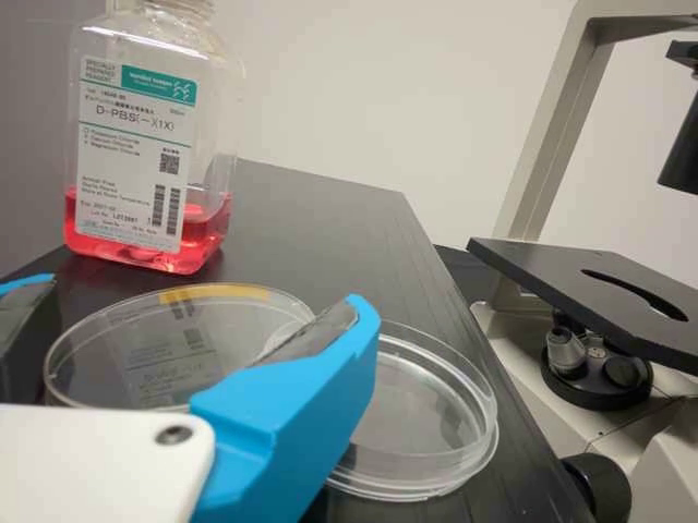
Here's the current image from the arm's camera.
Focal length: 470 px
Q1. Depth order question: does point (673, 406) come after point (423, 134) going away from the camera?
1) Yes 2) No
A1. 2)

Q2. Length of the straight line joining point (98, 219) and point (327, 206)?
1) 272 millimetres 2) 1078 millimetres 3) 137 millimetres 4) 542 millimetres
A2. 1)

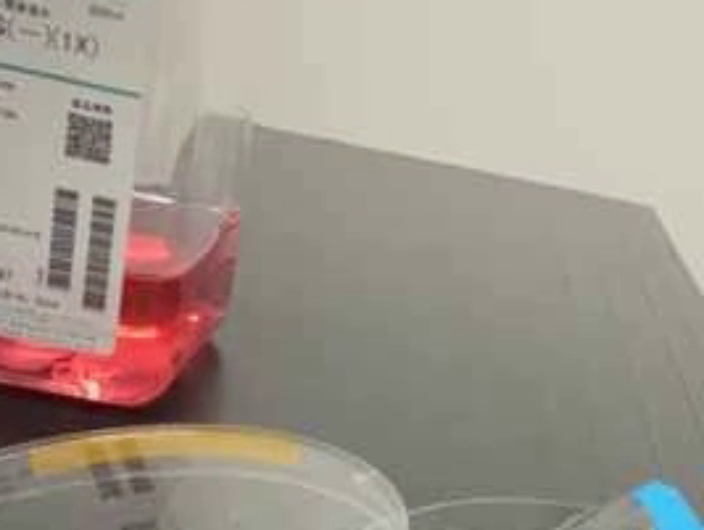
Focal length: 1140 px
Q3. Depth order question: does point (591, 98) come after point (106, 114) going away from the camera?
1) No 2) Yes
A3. 2)

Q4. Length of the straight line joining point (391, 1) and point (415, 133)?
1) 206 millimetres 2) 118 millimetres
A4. 2)

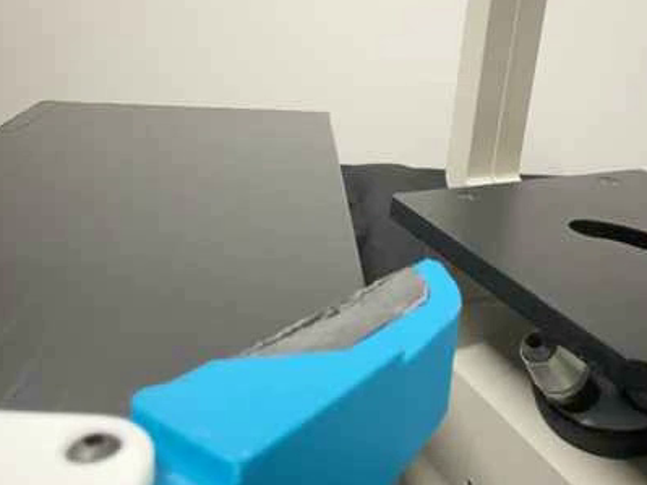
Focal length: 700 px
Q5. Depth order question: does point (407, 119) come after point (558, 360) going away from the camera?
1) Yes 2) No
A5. 1)

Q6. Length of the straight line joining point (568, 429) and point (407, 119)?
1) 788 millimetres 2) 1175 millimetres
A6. 1)

